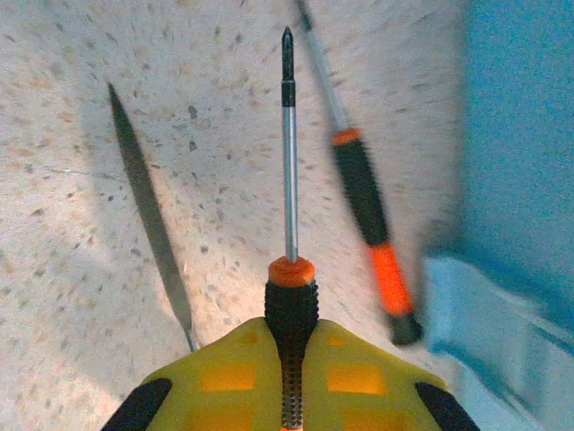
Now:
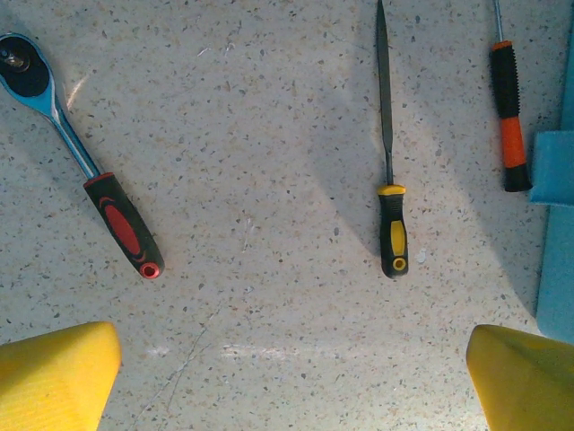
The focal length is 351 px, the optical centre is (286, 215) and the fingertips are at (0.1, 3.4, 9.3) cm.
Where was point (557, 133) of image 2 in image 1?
[454, 260]
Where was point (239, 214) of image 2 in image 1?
out of view
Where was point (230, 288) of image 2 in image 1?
out of view
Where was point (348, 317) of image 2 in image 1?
out of view
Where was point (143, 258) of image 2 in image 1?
out of view
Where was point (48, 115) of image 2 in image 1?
out of view
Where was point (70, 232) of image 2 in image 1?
out of view
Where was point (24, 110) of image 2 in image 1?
out of view
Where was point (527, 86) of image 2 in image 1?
[405, 181]
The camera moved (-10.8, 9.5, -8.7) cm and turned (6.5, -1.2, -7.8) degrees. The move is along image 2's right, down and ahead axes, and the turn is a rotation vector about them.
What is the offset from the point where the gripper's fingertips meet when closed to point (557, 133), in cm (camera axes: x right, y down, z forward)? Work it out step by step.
Match in image 1: (454, 260)
Lens distortion: small
Corrected for the turn = (454, 260) rotated by (-6.5, 1.2, 7.8) degrees = (457, 326)
Disparity in y = 326 - 133 = 193 px
Pixels from centre = 326 - 215 = 111 px
Depth = (focal length · move down - pixels from centre · move ahead) / disparity = (351 · 9.5 - 111 · (-8.7)) / 193 = (3334.5 - (-965.7)) / 193 = 4300.2 / 193 = 22.3 cm
Right of the camera ≈ 17.5 cm
Down from the camera ≈ -5.3 cm
Offset = (right, down, depth) - fingertips = (17.5, -5.3, 22.3) - (0.1, 3.4, 9.3) = (17.4, -8.7, 13.0) cm
Would the fingertips close on that exact spot? no
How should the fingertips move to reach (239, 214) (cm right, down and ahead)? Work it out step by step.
Match in image 1: out of view, so can't triangulate
Depth by eye ≈ 22.2 cm
Right of the camera = (x - centre x) · depth / focal length = (239 - 286) · 22.2 / 351 = -3.0 cm
Down from the camera = (y - centre y) · depth / focal length = (214 - 215) · 22.2 / 351 = -0.1 cm
Offset = (right, down, depth) - fingertips = (-3.0, -0.1, 22.2) - (0.1, 3.4, 9.3) = (-3.1, -3.5, 12.9) cm
Would the fingertips close on that exact spot? no
